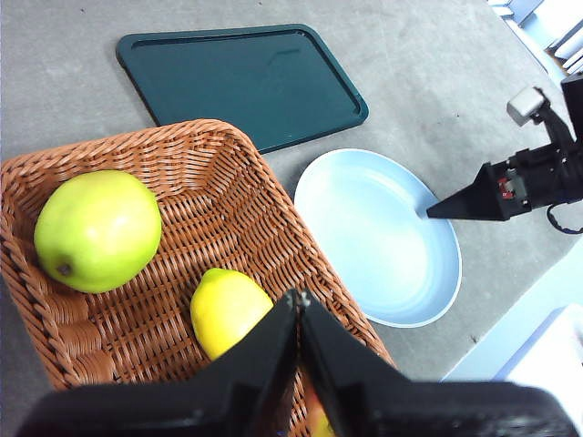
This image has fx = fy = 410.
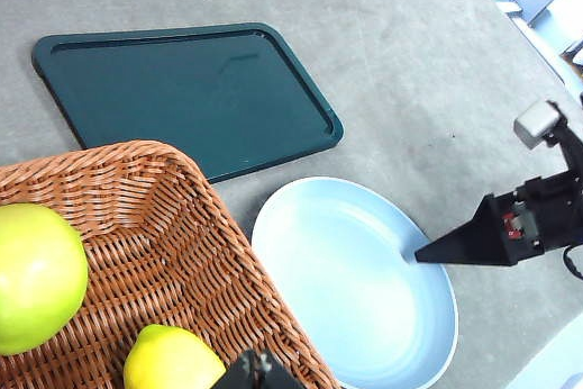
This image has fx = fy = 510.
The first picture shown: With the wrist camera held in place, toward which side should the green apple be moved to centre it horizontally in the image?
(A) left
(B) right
(B)
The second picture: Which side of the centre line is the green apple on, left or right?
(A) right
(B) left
(B)
